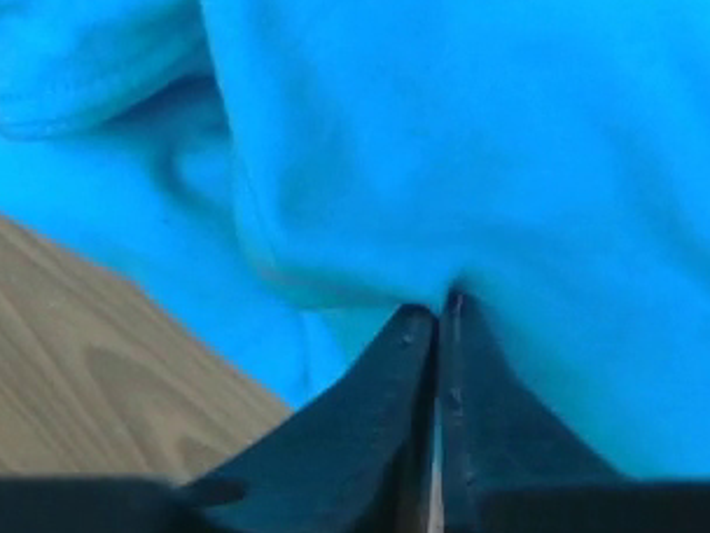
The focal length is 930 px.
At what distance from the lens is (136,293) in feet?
0.821

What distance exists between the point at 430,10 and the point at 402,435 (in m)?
0.071

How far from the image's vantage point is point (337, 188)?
0.465 feet

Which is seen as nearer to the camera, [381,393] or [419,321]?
[381,393]

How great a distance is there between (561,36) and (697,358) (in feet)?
0.219

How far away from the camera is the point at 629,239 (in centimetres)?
15.1

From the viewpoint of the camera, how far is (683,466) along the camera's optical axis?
176 millimetres

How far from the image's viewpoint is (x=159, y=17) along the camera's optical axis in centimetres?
16.9

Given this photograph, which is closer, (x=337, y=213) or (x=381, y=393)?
(x=381, y=393)

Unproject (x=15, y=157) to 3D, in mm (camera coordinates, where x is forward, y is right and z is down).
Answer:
(213, -74, -24)

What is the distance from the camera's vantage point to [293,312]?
0.227 m

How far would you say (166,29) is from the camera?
171 millimetres

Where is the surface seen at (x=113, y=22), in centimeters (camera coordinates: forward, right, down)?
(16.7, -4.2, -4.3)

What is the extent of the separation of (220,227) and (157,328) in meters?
0.049

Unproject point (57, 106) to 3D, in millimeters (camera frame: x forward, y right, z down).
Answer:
(178, -55, -30)

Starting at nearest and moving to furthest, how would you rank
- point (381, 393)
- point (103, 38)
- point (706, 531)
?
1. point (706, 531)
2. point (381, 393)
3. point (103, 38)

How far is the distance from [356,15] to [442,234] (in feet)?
0.120

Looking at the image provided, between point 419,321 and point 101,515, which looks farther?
point 419,321

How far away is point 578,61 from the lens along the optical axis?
0.453 ft

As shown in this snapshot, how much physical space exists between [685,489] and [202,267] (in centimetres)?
19.2

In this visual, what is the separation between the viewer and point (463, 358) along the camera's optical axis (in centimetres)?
11.3

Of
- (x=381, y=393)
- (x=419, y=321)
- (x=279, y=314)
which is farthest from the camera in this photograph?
(x=279, y=314)
